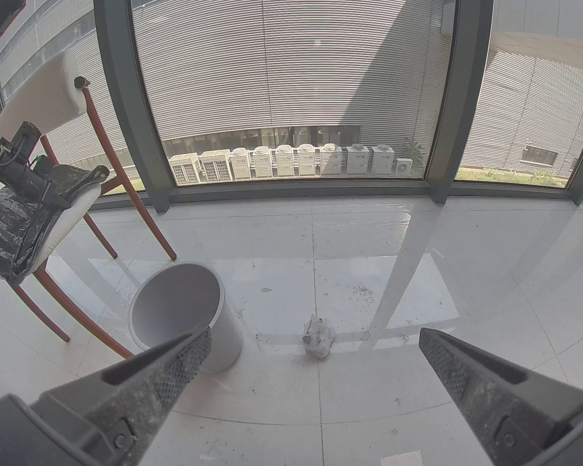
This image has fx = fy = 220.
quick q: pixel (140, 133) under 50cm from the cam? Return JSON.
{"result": false}

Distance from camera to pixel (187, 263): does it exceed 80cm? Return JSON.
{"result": false}

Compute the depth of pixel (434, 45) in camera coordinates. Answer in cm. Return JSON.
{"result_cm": 59.5}

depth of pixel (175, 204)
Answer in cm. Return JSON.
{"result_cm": 112.4}

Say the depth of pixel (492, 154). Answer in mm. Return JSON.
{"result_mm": 866}

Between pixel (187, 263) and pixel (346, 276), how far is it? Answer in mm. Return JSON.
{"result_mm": 487}

